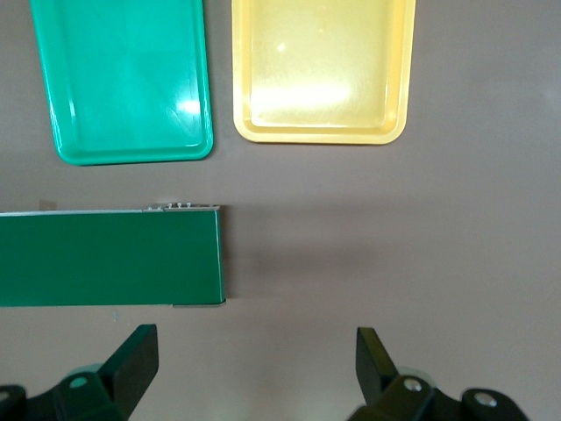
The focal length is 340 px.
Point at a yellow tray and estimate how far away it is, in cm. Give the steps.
Location: (322, 66)
Opposite edges: (233, 71), (408, 71)
Span in the image = 408 - 233 = 175 px
True span ≈ 26.5 cm
Depth = focal length · true span / span in the image = 340 · 26.5 / 175 = 51.5 cm
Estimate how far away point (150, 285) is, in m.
0.525
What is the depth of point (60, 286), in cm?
52.5
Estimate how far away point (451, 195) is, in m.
0.561
